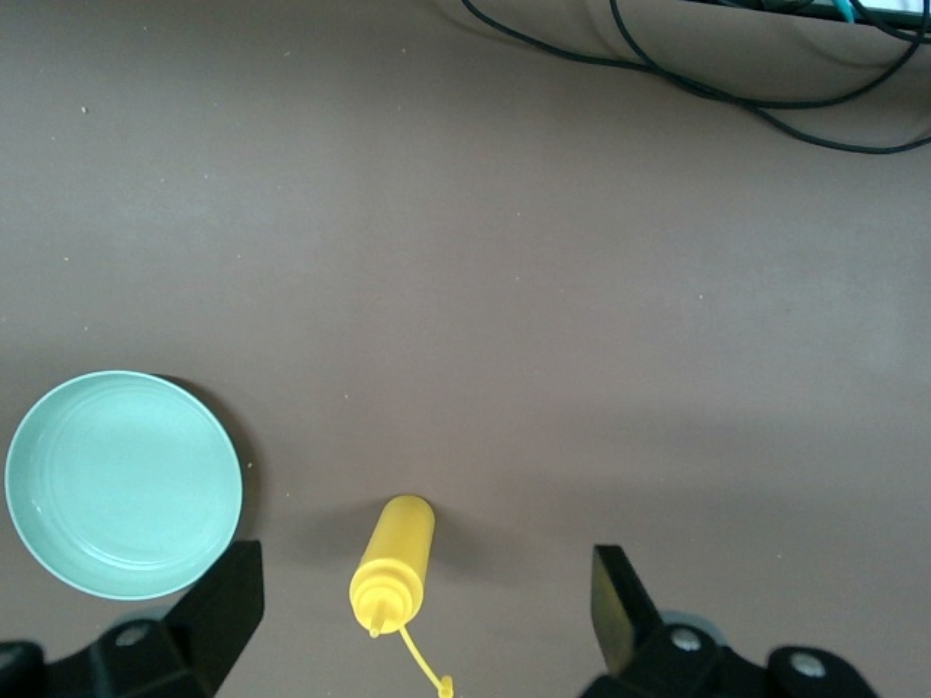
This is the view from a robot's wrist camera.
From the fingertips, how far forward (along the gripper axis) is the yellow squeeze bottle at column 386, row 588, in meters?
0.17

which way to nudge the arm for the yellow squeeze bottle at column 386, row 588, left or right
left

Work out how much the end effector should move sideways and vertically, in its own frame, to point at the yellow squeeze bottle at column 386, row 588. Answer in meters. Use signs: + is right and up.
[-0.04, -0.11]

